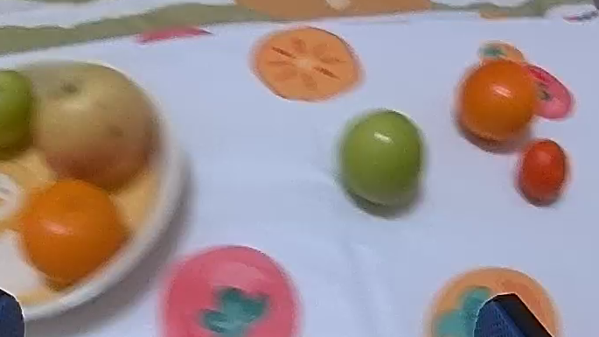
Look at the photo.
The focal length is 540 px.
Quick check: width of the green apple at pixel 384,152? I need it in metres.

~0.048 m.

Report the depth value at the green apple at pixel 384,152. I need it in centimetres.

~29.6 cm.

